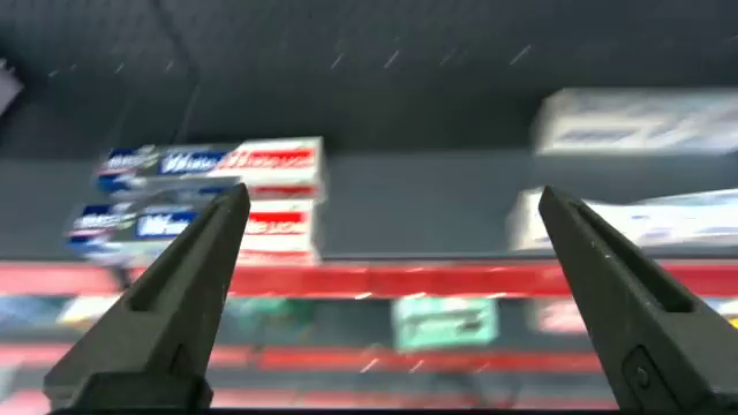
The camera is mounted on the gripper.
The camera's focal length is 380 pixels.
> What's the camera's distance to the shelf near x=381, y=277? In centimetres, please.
~37 cm
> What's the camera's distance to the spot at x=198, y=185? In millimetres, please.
~365 mm
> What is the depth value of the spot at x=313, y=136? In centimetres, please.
~46 cm
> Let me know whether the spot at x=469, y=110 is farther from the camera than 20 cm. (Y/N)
Y
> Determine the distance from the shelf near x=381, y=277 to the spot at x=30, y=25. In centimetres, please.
~54 cm
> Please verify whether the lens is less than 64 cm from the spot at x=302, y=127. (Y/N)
Y
